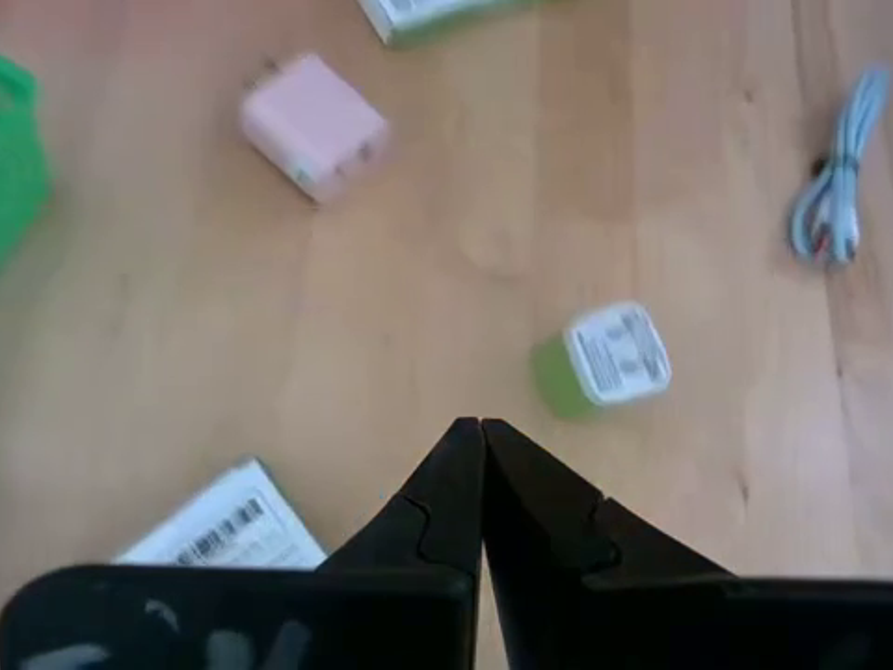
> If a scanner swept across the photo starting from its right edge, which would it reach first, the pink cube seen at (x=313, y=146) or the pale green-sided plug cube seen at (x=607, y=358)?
The pale green-sided plug cube
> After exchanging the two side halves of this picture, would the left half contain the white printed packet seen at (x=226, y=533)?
No
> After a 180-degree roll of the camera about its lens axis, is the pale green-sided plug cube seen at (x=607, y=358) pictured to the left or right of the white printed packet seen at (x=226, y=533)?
Left
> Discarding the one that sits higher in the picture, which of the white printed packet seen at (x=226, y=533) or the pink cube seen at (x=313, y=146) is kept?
The white printed packet
